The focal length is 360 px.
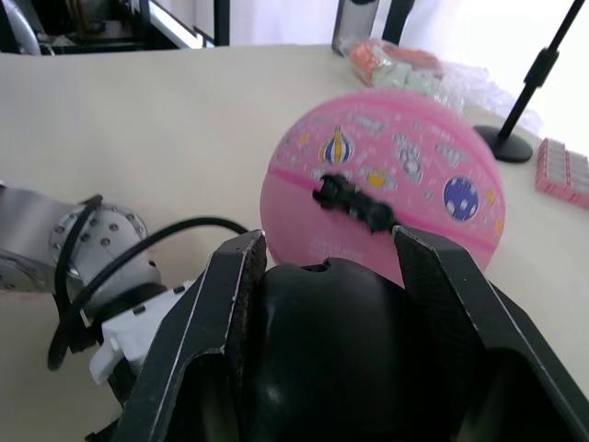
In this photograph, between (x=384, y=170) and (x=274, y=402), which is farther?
(x=384, y=170)

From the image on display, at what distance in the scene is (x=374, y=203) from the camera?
178mm

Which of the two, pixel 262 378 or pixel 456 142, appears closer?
pixel 262 378

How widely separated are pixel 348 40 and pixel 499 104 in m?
0.338

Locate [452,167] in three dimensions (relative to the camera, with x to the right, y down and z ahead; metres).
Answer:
(0.090, -0.029, 0.207)

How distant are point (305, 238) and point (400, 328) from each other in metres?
0.147

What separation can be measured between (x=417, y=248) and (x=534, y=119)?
72.9cm

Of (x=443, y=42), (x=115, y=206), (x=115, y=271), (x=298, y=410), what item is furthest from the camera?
(x=443, y=42)

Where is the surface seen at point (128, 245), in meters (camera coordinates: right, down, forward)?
(-0.106, 0.017, 0.225)

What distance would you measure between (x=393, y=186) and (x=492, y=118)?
55.1 cm

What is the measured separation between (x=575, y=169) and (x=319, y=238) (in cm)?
50.2

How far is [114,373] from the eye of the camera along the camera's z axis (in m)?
0.183

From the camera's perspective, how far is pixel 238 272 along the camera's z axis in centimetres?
7.1

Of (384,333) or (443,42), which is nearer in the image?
(384,333)

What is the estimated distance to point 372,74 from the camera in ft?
2.081

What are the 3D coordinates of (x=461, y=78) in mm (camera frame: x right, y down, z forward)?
(272, -229, 585)

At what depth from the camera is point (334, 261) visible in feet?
0.279

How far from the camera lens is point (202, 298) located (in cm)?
6.5

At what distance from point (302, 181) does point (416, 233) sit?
0.137 metres

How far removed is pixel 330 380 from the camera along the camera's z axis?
62 mm

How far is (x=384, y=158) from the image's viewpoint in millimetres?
204

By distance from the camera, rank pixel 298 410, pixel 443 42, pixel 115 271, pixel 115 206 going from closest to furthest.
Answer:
pixel 298 410
pixel 115 271
pixel 115 206
pixel 443 42

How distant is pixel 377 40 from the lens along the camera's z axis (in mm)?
693
